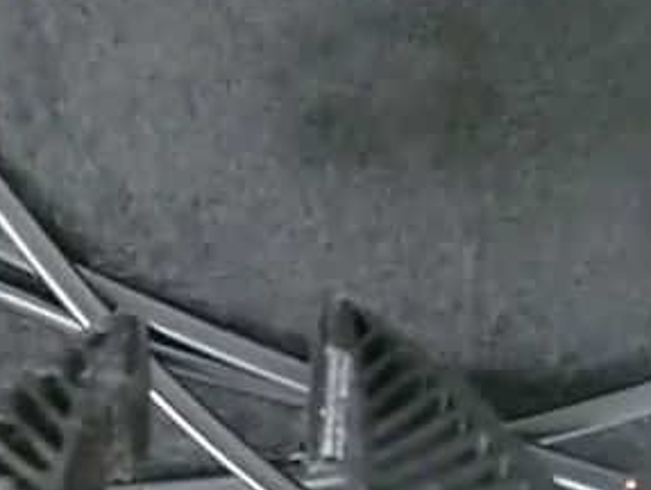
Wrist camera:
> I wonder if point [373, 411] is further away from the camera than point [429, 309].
no
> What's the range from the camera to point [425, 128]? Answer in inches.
5.9 in
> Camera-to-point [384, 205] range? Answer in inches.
6.0 in
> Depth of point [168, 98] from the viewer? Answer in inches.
5.8 in
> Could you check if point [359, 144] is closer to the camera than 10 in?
yes
